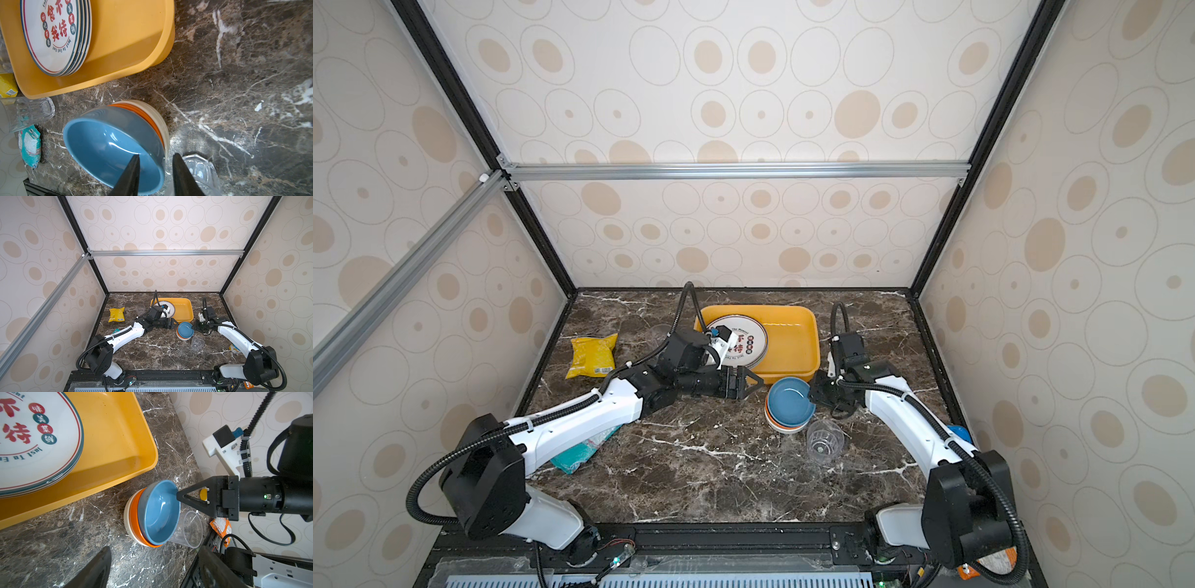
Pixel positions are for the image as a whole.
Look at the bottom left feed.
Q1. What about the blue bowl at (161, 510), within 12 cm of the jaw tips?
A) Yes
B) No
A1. B

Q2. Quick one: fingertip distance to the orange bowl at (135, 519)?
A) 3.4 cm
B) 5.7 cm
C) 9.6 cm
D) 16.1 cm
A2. C

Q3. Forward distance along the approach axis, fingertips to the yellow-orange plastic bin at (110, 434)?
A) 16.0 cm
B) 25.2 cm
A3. B

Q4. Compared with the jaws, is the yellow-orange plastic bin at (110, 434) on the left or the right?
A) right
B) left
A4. B

